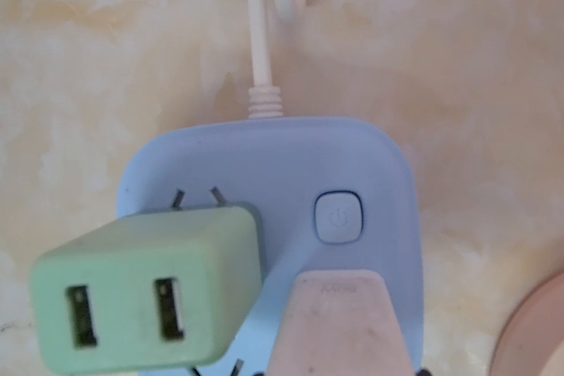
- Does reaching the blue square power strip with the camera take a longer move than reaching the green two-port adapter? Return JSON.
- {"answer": "yes"}
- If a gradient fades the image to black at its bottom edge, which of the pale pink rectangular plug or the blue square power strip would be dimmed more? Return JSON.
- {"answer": "the pale pink rectangular plug"}
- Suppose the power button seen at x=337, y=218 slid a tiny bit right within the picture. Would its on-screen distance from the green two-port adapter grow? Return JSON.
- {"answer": "yes"}
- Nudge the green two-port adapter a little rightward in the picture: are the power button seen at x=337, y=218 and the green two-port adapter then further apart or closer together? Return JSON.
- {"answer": "closer together"}
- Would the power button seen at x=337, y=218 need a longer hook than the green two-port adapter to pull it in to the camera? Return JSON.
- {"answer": "yes"}
